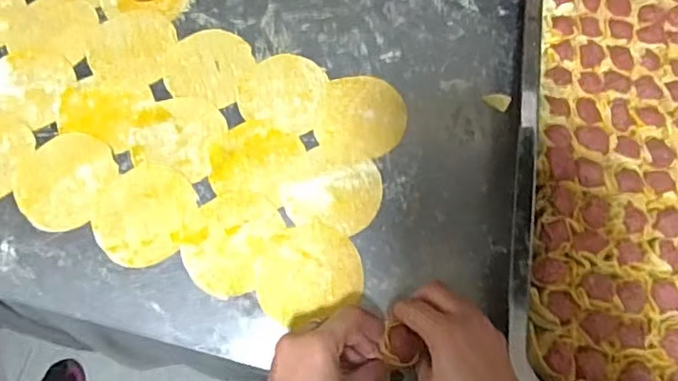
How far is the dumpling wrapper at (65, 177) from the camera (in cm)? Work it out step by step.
Opposite edges: (91, 136), (36, 228)
Actual size ~ 9.1 cm
Size in the image = sqrt((91 - 36)**2 + (228 - 136)**2) = 107 px
Focal length ~ 620 px
Distance = focal length * actual size / size in the image = 620 * 9.1 / 107 = 52.7 cm
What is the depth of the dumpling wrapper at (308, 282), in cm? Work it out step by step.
Opposite edges: (254, 276), (363, 276)
Actual size ~ 8.8 cm
Size in the image = 363 - 254 = 109 px
Distance = focal length * actual size / size in the image = 620 * 8.8 / 109 = 50.1 cm
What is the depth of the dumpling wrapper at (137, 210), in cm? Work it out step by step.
Opposite edges: (95, 207), (197, 207)
Actual size ~ 8.5 cm
Size in the image = 197 - 95 = 102 px
Distance = focal length * actual size / size in the image = 620 * 8.5 / 102 = 51.7 cm
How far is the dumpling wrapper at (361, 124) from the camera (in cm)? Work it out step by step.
Opposite edges: (317, 119), (407, 119)
Actual size ~ 8.1 cm
Size in the image = 407 - 317 = 90 px
Distance = focal length * actual size / size in the image = 620 * 8.1 / 90 = 55.8 cm
